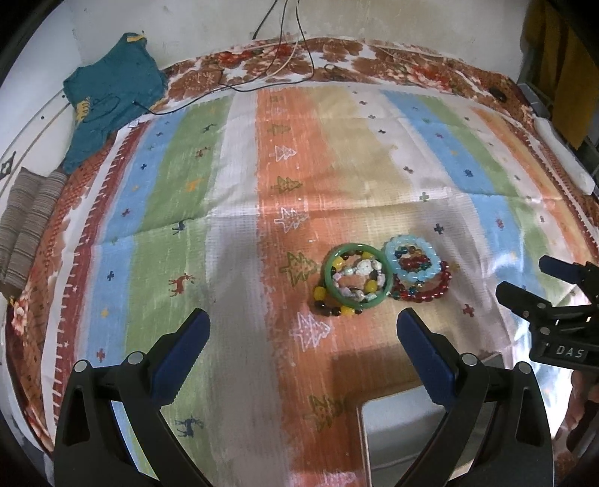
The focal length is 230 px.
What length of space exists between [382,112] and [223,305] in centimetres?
47.8

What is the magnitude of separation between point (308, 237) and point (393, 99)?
1.520 feet

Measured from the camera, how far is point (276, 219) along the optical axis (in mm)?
282

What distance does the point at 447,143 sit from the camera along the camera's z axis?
1.241 feet

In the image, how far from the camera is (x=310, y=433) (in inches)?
6.33

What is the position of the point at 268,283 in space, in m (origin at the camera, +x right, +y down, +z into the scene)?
(-0.037, 0.038, 0.240)

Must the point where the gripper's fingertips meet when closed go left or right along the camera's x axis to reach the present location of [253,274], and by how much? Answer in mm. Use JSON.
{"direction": "left", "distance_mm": 54}

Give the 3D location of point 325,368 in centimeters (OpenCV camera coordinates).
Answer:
(2.1, 11.6, 19.9)

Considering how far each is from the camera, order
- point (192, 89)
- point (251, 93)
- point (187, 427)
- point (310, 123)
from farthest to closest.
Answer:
1. point (192, 89)
2. point (251, 93)
3. point (310, 123)
4. point (187, 427)

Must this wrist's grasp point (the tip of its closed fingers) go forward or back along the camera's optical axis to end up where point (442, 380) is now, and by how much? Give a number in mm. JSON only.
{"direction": "back", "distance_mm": 70}

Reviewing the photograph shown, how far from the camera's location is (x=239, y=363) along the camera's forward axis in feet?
0.643

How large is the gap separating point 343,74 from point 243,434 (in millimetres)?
802

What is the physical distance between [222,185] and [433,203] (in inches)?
12.13

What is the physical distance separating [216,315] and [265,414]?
0.112 m

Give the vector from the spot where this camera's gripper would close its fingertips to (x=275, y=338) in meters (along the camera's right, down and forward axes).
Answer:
(-0.027, 0.054, 0.079)

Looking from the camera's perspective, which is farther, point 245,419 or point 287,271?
point 287,271

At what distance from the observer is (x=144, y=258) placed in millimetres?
256

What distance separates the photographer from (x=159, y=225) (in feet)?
0.918

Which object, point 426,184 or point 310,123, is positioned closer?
point 426,184

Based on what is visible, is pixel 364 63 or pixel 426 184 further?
pixel 364 63

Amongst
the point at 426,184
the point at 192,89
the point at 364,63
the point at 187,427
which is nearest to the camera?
the point at 187,427

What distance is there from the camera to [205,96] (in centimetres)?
48.2

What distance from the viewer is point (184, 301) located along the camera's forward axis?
0.229 meters

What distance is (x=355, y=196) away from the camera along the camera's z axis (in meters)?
0.301

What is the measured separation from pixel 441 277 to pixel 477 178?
247 millimetres

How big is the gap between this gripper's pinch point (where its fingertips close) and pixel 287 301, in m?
0.103

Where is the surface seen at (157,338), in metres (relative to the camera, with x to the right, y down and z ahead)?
(-0.164, 0.102, 0.206)
